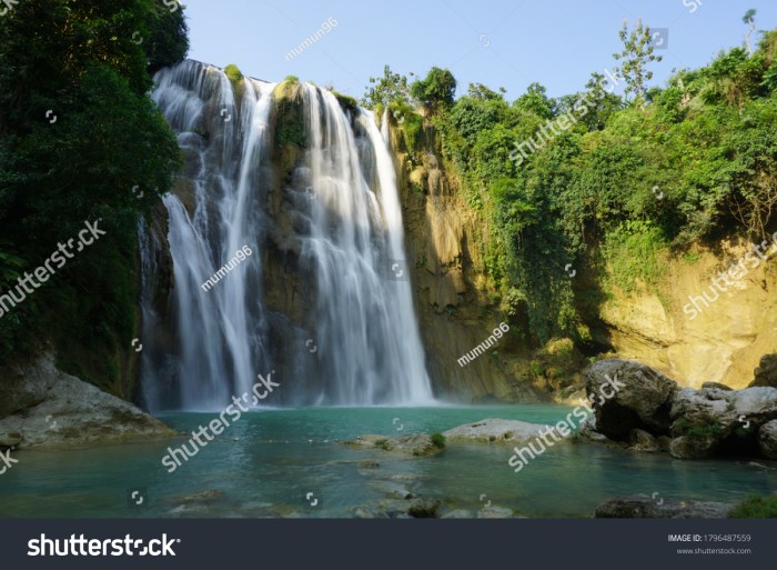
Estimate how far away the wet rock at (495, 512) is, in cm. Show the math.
Edges: (476, 512), (513, 512)
True size: about 37.3 cm
Apparent size = 513 - 476 = 37 px
Focal length: about 580 px
Depth = focal length * true size / apparent size = 580 * 37.3 / 37 = 584.7 cm
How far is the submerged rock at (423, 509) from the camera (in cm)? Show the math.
Edges: (407, 508), (439, 508)
True size: about 31.3 cm
Apparent size = 439 - 407 = 32 px
Depth = focal length * true size / apparent size = 580 * 31.3 / 32 = 567.3 cm
